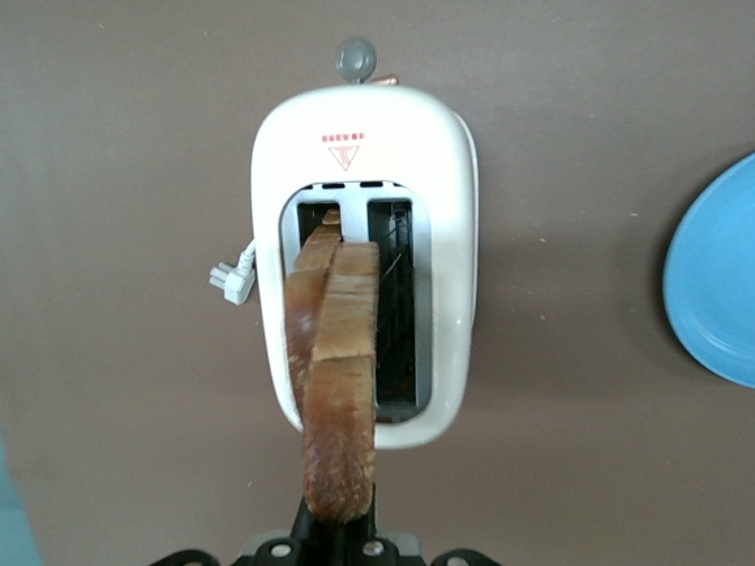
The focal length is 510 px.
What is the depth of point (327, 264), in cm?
26.3
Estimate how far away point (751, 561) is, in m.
0.480
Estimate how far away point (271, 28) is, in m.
0.412
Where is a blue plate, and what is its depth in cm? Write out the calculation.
Location: (724, 266)
Opposite edges: (723, 174), (723, 377)
Apparent size = 377 - 174 = 203 px
Physical size ≈ 16.4 cm
Distance from the camera = focal length * physical size / apparent size = 510 * 16.4 / 203 = 41.2 cm
